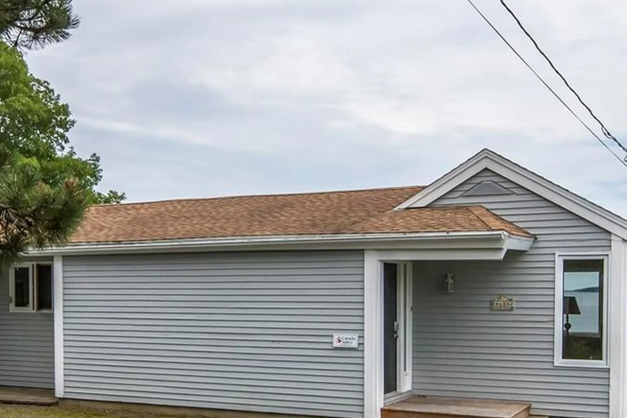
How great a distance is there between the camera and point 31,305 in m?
12.7

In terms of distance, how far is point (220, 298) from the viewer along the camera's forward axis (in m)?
10.9

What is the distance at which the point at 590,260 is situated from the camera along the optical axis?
1042 centimetres

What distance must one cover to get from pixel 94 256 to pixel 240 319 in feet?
8.08

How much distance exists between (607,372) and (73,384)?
7.11 meters

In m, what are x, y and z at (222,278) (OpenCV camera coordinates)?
(-1.23, 0.93, 10.90)

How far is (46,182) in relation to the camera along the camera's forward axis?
15.8 ft

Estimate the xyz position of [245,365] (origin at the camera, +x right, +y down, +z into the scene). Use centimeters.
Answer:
(-91, 207, 1073)

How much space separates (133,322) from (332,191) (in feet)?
11.9

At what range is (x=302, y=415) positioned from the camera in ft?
34.2

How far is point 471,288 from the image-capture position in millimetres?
10858

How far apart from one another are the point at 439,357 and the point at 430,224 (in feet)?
6.59

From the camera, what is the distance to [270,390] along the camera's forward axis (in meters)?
10.6

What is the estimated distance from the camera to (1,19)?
485 centimetres

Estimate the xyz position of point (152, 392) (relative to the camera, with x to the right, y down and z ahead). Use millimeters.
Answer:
(-2245, 2556, 11171)

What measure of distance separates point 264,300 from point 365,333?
141 cm

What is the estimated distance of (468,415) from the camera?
959 cm

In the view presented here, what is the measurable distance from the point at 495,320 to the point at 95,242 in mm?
5538
